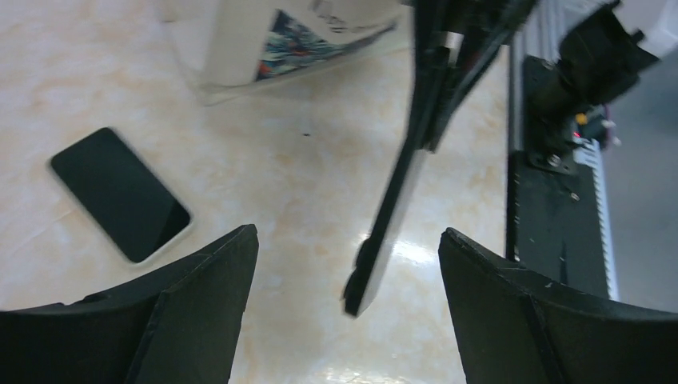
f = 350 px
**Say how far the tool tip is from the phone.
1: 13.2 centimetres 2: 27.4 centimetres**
2

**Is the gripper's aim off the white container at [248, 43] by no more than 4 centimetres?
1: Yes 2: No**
2

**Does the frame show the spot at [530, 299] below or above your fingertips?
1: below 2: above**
1

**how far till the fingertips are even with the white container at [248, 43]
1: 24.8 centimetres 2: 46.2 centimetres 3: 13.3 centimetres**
1

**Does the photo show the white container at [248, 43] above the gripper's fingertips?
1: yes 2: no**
1

